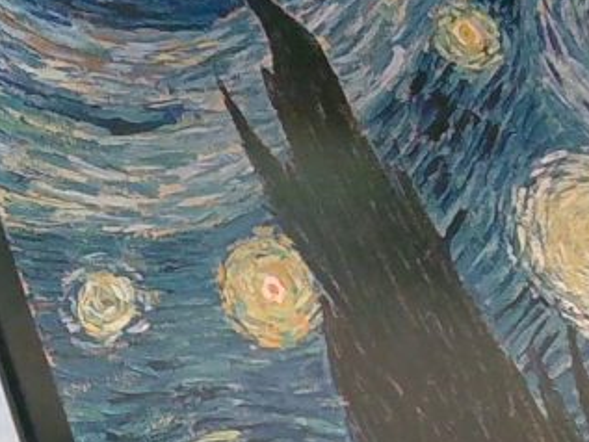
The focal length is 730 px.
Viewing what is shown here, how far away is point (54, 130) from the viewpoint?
0.090 metres

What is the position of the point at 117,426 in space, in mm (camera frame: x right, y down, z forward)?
(-20, 23, 79)

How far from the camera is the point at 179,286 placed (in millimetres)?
88

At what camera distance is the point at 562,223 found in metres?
0.104

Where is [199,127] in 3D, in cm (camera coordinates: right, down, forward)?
(-1.2, -1.2, 9.7)

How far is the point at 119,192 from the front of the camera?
9.0 centimetres

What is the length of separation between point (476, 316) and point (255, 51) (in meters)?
0.047

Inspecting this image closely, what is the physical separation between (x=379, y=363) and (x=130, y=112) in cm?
4.5

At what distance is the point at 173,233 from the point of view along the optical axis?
90mm

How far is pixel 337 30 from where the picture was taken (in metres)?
0.108

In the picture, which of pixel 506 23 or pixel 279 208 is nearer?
pixel 279 208

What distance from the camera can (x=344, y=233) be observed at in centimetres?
9.5

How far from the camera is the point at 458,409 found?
0.091m

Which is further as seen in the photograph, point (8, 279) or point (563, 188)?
point (563, 188)

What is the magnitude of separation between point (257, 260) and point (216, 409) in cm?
1.9

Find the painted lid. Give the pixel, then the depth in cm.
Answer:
(430, 201), 10.0 cm
